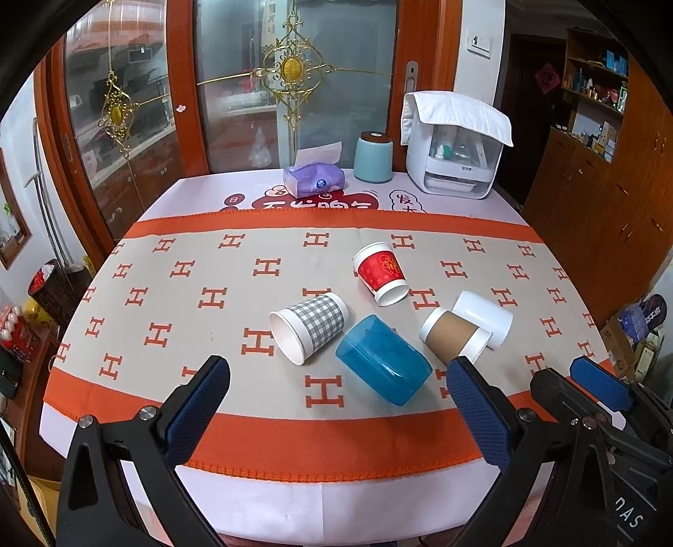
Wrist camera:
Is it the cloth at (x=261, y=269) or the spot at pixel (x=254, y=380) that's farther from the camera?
the cloth at (x=261, y=269)

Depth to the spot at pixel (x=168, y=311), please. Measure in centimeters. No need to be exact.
approximately 36 cm

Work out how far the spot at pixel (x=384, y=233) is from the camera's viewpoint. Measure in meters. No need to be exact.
approximately 0.52 m

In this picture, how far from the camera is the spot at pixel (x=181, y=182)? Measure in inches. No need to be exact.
approximately 28 in

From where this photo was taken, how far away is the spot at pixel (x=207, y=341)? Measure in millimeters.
approximately 334 mm

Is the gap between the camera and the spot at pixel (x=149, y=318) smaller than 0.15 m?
nope

